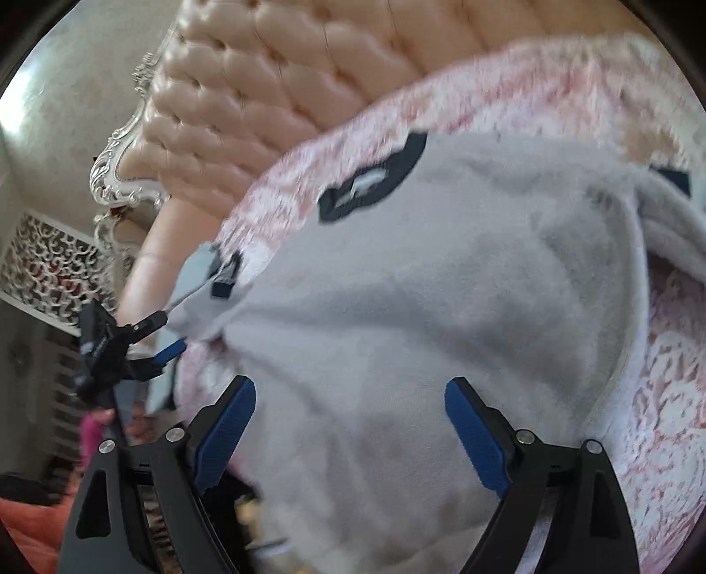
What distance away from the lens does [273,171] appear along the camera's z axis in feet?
1.80

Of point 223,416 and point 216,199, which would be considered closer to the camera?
point 223,416

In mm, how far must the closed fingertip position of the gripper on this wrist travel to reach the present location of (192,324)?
239

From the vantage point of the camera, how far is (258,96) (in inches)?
17.22

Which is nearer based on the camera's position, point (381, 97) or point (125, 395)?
point (125, 395)

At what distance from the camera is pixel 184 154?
23.75 inches

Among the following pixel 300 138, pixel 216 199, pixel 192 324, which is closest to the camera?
pixel 192 324

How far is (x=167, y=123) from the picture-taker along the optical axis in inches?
19.92

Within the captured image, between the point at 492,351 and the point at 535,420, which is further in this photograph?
the point at 492,351

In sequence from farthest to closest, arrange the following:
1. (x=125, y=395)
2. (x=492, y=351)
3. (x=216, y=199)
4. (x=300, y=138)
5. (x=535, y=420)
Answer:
(x=216, y=199)
(x=300, y=138)
(x=125, y=395)
(x=492, y=351)
(x=535, y=420)

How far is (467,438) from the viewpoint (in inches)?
3.17

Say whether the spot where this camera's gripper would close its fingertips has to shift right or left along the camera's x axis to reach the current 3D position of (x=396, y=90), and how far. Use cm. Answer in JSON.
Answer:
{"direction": "right", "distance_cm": 8.6}

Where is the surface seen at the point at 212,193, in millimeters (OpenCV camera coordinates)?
(-435, -346, 740)

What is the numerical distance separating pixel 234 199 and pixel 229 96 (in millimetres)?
359

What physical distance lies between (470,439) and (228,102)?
0.70 meters

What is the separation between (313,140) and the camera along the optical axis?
524 millimetres

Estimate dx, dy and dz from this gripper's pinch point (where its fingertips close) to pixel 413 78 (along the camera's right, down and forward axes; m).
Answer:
(0.114, -0.439, 0.227)

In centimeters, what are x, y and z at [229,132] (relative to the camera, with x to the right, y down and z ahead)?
(-30.0, -42.3, 53.2)

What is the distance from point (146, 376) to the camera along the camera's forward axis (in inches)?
8.05

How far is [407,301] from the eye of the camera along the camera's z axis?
147mm

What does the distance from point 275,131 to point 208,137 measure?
20.5 cm

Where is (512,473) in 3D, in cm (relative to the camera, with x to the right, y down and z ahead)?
(4.3, 4.5, 5.1)

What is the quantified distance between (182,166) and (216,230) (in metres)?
0.26

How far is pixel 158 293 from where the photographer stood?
2.259 feet

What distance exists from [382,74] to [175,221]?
2.463 feet

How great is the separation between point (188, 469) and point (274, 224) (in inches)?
14.47

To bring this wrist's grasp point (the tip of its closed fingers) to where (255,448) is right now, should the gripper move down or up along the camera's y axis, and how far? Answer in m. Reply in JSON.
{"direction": "down", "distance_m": 0.084}
